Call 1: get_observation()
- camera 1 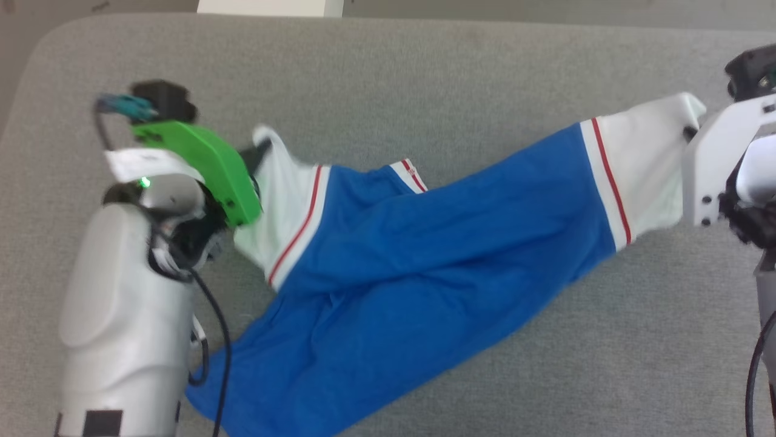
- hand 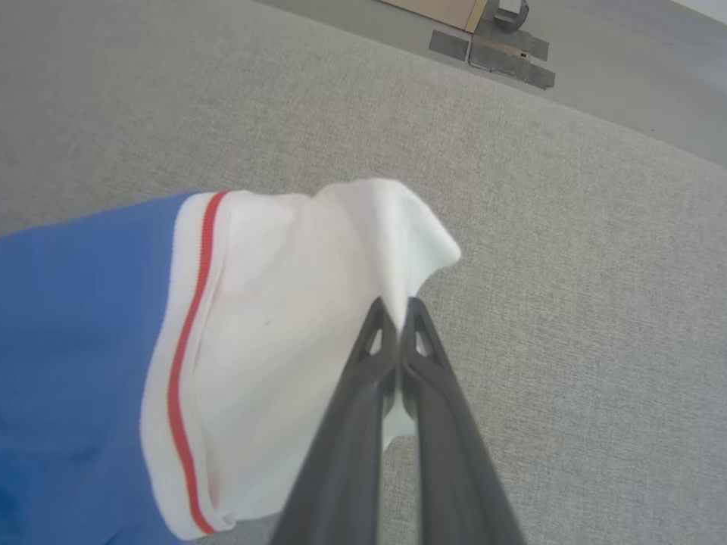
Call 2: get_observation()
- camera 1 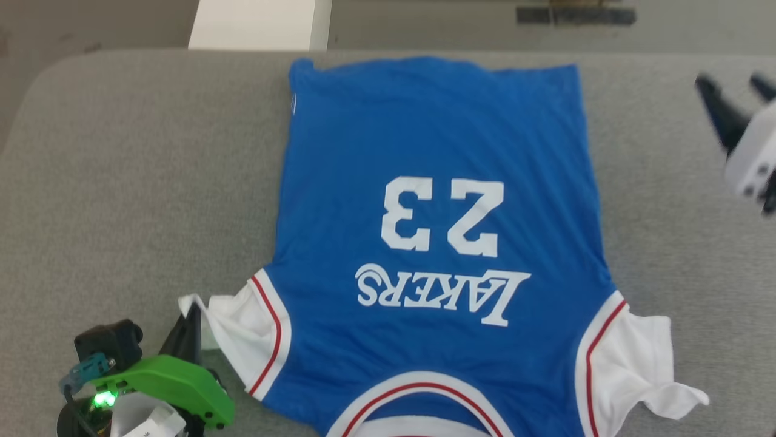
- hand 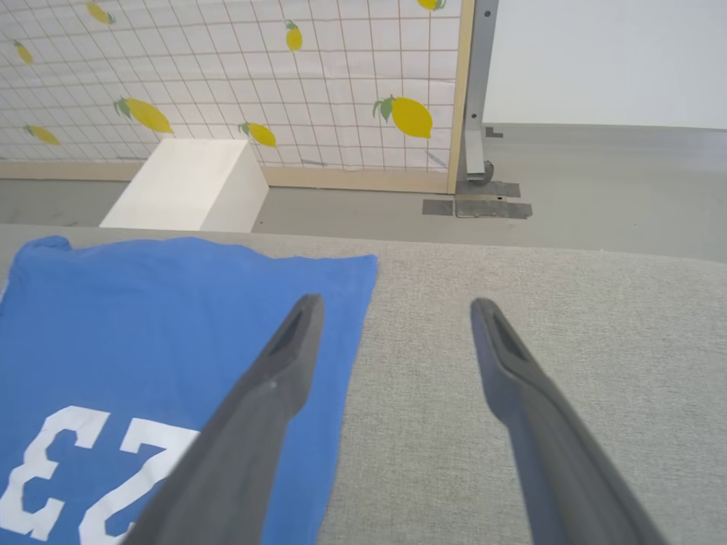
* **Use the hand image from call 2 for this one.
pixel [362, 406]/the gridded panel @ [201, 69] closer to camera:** Pixel [362, 406]
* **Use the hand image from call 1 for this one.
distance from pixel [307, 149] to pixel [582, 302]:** 0.18 meters
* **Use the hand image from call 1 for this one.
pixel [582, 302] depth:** 0.21 meters
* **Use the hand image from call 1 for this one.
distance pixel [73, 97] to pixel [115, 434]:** 0.18 meters
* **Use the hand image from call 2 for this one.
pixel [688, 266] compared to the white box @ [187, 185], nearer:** Pixel [688, 266]
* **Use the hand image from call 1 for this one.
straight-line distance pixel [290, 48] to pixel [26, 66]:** 0.15 meters
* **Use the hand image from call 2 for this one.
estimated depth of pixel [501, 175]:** 0.91 meters
